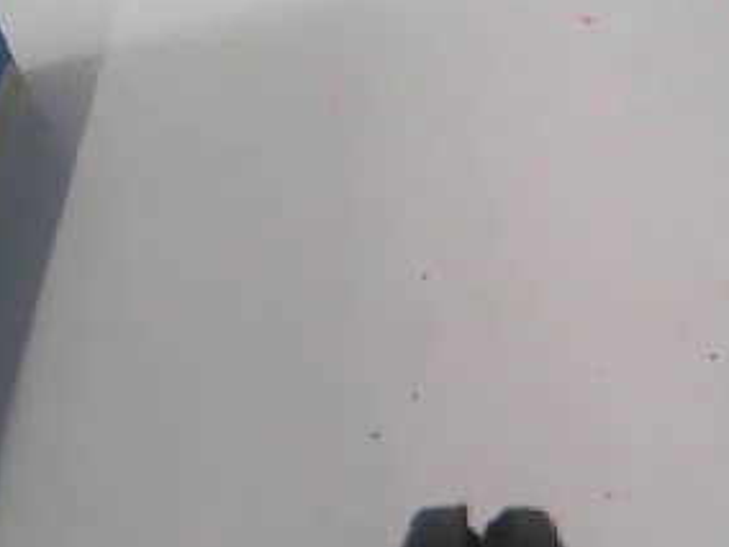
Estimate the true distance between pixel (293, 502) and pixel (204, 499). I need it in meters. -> Straight-line distance, pixel (293, 502) to pixel (204, 499): 0.022 m.
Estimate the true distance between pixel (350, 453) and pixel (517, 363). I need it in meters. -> Straight-line distance, pixel (350, 453) to pixel (517, 363): 0.048 m.
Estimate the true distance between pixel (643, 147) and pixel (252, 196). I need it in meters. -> Straight-line distance, pixel (643, 147) to pixel (252, 196): 0.121 m.
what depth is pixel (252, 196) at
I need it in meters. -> Measured from the camera, pixel (252, 196) is 0.396 m away.
